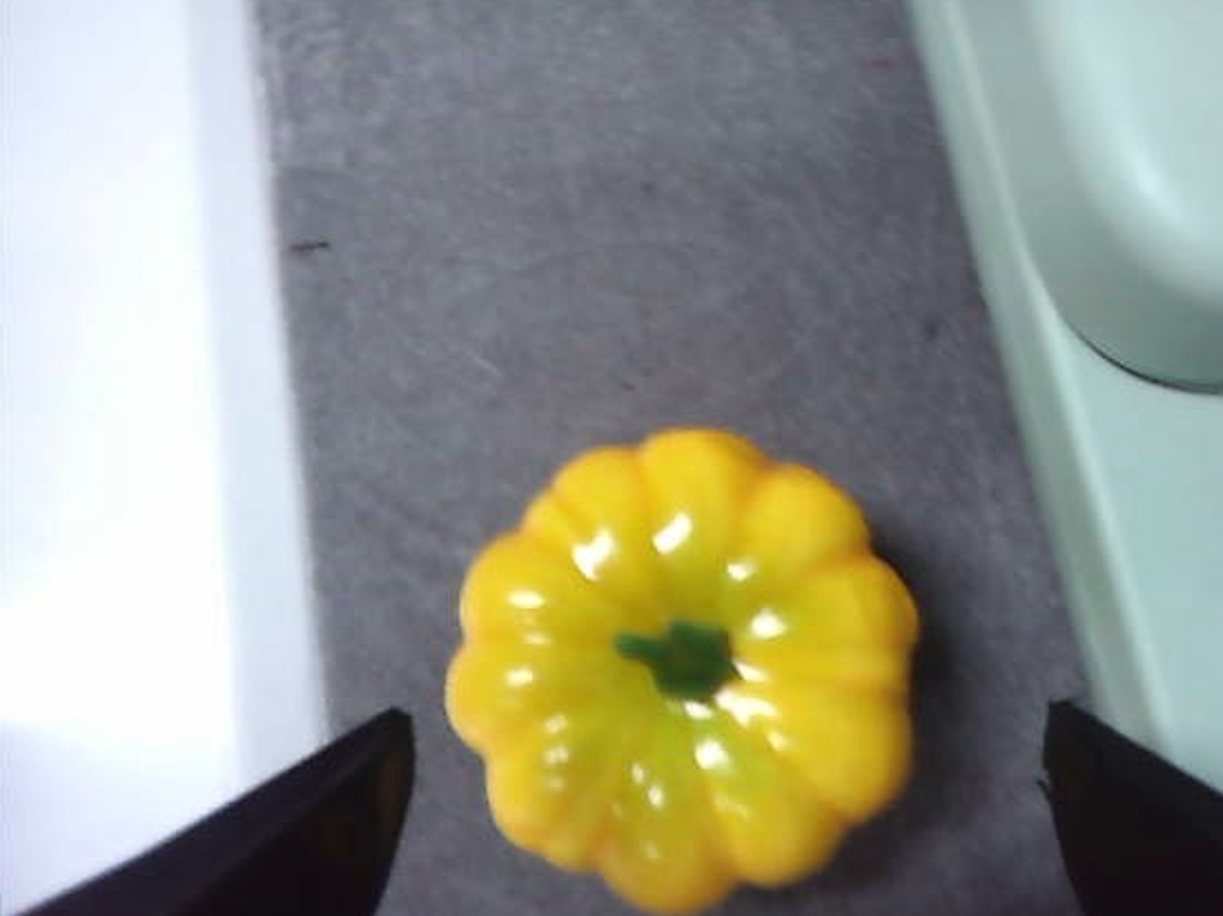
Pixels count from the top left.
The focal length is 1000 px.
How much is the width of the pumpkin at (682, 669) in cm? 7.6cm
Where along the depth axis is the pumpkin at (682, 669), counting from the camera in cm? 15.6cm
